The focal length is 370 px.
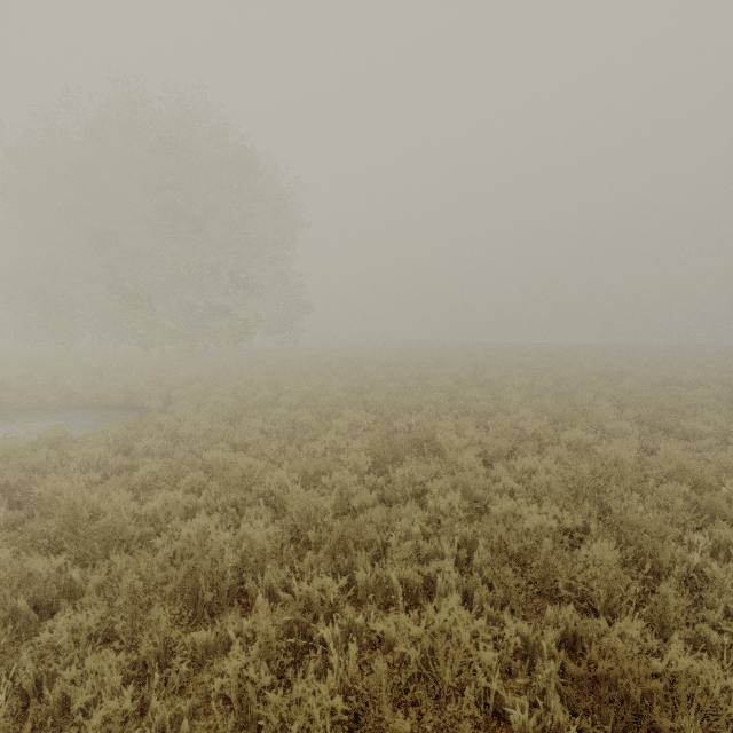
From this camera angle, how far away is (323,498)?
518 centimetres

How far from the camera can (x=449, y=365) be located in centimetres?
2073

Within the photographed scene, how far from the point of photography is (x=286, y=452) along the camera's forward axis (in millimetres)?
7414

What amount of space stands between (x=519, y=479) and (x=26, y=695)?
661cm

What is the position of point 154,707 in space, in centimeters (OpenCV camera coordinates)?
(-156, 250, 269)

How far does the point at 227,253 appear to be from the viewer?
22.9 metres

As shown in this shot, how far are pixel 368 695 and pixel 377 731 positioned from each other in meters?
0.24

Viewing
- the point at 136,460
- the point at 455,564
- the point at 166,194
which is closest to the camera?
the point at 455,564

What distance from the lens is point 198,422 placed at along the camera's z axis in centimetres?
958

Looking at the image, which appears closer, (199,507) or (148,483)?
(199,507)

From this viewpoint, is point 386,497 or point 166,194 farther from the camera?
point 166,194

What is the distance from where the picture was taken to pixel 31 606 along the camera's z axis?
3695 mm

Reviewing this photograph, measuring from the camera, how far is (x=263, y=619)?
3.44 m

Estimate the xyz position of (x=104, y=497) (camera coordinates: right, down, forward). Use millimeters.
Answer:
(-3919, 1964, 5488)

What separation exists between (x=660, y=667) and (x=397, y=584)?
2156mm

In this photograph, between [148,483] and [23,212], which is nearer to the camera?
[148,483]

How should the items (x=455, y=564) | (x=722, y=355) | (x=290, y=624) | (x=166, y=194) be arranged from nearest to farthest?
1. (x=290, y=624)
2. (x=455, y=564)
3. (x=166, y=194)
4. (x=722, y=355)

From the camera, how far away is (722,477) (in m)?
6.23

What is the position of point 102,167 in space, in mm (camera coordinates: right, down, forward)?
(-15914, -11979, 22094)

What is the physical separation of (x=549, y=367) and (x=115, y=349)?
30.9 metres

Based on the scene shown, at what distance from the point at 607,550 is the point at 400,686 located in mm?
2863

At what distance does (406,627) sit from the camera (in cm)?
324
